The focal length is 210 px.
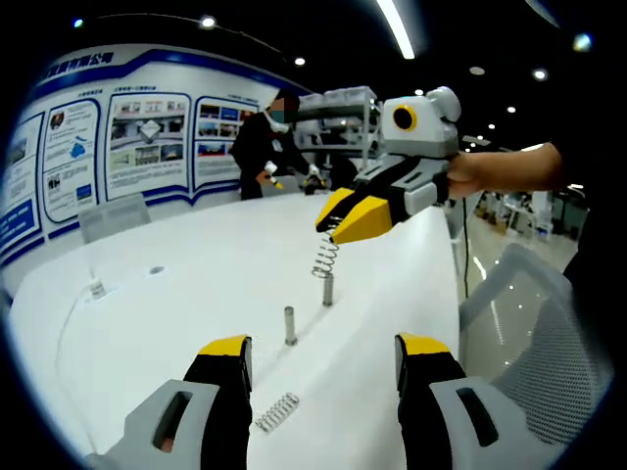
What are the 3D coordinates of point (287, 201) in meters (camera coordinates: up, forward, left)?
(0.239, 1.260, 0.199)

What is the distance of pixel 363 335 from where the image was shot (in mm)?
267

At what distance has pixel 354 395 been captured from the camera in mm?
176

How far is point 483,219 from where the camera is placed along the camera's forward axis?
426.9 centimetres

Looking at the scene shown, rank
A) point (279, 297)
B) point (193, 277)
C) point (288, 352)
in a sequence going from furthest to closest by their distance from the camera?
point (193, 277)
point (279, 297)
point (288, 352)

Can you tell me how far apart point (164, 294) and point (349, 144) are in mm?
2239

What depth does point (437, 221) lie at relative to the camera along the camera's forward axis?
3.134ft

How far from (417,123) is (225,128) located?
2527mm

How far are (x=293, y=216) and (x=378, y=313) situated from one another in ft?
2.15

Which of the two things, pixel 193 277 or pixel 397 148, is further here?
pixel 193 277

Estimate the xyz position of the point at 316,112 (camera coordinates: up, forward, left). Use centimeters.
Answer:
(173.6, 244.4, 3.8)

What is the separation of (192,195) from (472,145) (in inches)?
224.22

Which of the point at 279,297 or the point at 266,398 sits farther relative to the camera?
the point at 279,297

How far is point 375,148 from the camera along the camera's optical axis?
93.05 inches

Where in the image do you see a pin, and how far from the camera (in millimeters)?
[326, 289], 319 millimeters

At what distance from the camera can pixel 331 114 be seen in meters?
2.48

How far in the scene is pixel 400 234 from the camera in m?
0.71

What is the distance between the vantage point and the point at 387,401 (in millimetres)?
163
